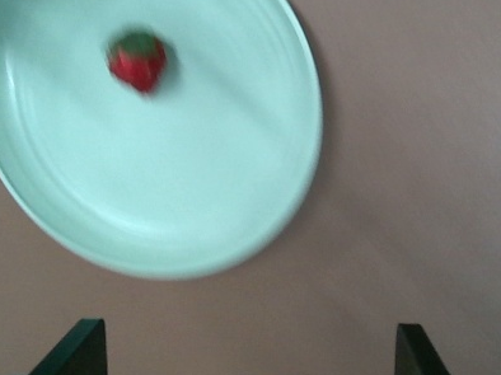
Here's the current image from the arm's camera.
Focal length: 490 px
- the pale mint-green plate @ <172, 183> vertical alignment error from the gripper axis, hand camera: up: 3.9 cm
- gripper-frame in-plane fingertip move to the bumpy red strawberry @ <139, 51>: left: 6.5 cm, up: 11.3 cm
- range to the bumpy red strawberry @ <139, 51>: 25.9 cm
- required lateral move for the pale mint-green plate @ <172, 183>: left
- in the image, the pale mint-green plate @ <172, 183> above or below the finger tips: above
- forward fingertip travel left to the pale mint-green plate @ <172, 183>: 13.7 cm
